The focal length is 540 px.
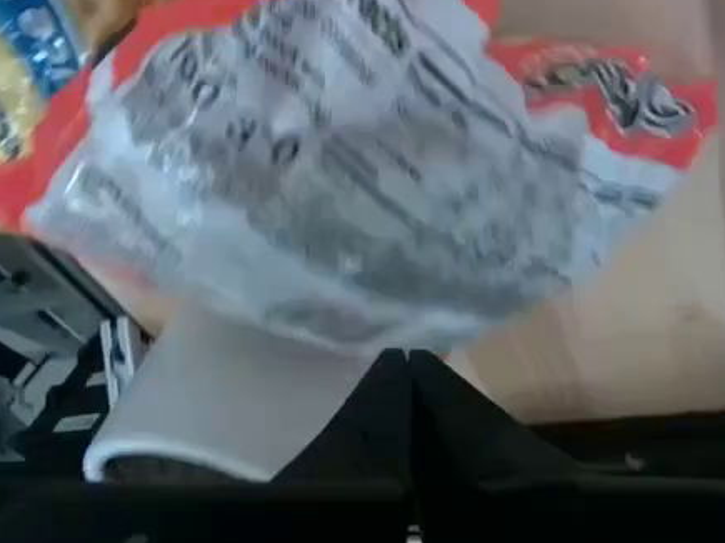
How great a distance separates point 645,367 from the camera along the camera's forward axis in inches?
6.89

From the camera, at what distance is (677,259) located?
5.67 inches

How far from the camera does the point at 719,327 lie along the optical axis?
6.17 inches

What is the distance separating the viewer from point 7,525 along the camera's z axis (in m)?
0.034

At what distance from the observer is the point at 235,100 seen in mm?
94

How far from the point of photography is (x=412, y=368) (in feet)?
0.309

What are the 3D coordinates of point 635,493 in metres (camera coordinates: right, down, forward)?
(0.018, 0.015, 0.036)

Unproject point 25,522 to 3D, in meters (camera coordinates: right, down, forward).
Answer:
(-0.022, 0.016, 0.034)

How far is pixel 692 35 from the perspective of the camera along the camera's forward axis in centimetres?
10.6

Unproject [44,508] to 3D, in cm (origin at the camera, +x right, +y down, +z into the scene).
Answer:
(-2.0, 1.5, 3.4)

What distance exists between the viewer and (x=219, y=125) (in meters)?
0.095

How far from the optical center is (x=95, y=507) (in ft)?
0.111
